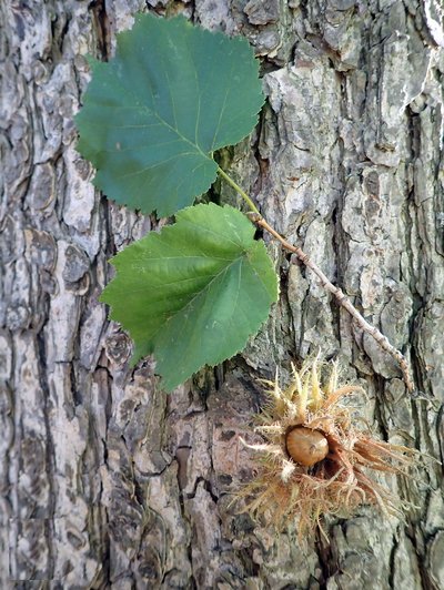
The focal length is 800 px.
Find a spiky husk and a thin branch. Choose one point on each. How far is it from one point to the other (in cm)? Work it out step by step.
Spiky husk: pixel (330, 472), depth ≈ 29.2 cm
Thin branch: pixel (326, 285), depth ≈ 31.6 cm
Difference in the image plane ≈ 6.8 cm
Depth difference = 31.6 − 29.2 = 2.4 cm
Distance = √(difference in the image plane² + depth difference²) = √(6.8² + 2.4²) = 7.2 cm
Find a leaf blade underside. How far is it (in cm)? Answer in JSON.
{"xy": [167, 112], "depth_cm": 32.9}
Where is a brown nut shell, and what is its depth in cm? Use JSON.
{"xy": [306, 446], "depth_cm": 28.4}
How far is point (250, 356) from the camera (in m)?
0.321
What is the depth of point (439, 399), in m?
0.324
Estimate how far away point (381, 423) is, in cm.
32.3
